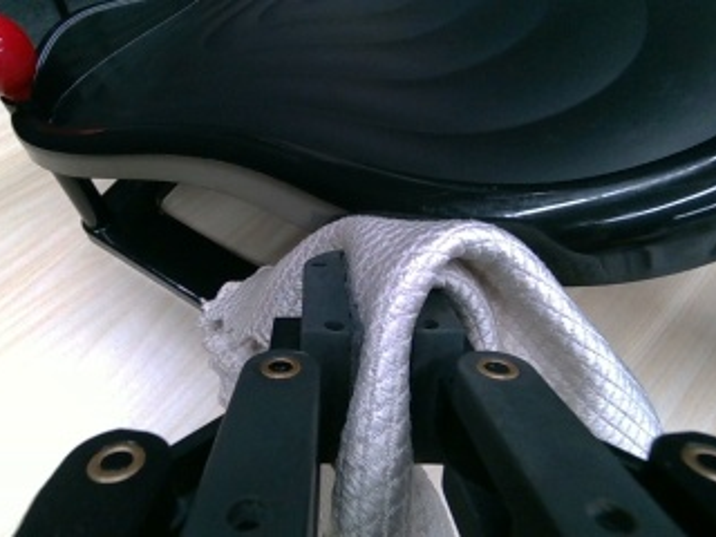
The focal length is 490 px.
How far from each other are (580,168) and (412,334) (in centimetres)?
8.3

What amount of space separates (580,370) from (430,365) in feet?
0.105

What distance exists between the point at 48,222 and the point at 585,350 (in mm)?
328

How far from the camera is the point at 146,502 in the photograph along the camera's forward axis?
0.052m

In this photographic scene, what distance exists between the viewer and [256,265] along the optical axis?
30.9cm

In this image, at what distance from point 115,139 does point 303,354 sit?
0.481 feet

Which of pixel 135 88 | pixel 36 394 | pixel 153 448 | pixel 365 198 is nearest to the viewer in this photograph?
pixel 153 448

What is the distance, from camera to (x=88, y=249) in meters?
0.300

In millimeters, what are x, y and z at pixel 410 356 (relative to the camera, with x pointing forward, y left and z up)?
(83, -9, -15)

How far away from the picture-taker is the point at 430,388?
0.273ft

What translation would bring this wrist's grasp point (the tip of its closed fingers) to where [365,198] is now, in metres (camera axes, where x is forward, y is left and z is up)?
(0.021, -0.002, 0.027)

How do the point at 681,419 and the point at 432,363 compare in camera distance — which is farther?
the point at 681,419

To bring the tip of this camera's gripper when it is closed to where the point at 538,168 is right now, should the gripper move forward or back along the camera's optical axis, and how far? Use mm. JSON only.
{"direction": "forward", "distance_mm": 24}

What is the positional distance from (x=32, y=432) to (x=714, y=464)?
0.971 ft

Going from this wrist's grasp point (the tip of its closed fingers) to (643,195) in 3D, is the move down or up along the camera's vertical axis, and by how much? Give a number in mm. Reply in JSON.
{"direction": "up", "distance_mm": 26}

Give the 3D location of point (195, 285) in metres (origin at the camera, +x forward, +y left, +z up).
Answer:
(0.286, 0.098, -0.010)

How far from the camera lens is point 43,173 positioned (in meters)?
0.321

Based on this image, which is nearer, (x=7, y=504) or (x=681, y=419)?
(x=7, y=504)

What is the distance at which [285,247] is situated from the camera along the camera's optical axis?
12.52 inches

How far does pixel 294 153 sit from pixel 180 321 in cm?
17.6

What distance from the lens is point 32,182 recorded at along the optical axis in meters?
0.316

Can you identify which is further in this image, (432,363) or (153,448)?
(432,363)

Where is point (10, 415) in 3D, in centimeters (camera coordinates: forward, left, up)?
(25.1, 19.2, -8.1)

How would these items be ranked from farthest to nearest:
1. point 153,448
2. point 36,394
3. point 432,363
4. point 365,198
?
point 36,394
point 365,198
point 432,363
point 153,448

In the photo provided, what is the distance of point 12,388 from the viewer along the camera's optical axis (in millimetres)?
257

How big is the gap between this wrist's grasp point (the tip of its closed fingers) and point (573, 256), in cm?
6.2

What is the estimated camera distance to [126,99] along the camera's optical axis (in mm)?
210
